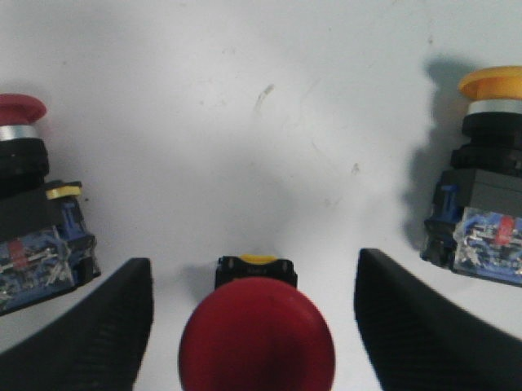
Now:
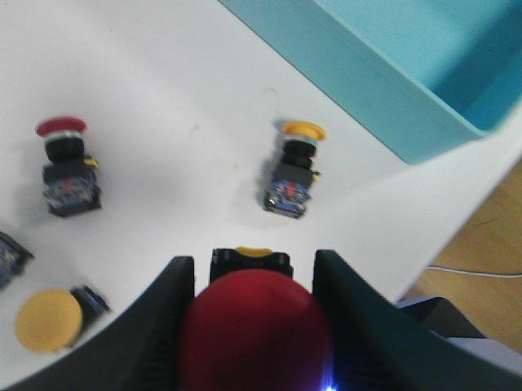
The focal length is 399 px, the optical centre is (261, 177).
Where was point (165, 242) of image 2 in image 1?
hidden
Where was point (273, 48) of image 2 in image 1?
out of view
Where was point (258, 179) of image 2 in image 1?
[405, 192]
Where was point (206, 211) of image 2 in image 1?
[306, 263]
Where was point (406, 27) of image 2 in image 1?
out of view
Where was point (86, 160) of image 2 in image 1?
[50, 192]
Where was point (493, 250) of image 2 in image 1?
out of view
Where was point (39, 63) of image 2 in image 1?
out of view
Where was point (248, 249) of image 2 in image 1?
moved
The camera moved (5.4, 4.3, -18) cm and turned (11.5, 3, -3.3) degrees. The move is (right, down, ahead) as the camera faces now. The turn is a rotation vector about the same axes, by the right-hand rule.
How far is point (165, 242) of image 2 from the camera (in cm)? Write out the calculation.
Same point in image 1: hidden, so can't triangulate
Depth ≈ 33.2 cm
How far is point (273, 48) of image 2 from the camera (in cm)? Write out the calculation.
Same point in image 1: out of view, so can't triangulate
Depth ≈ 38.4 cm
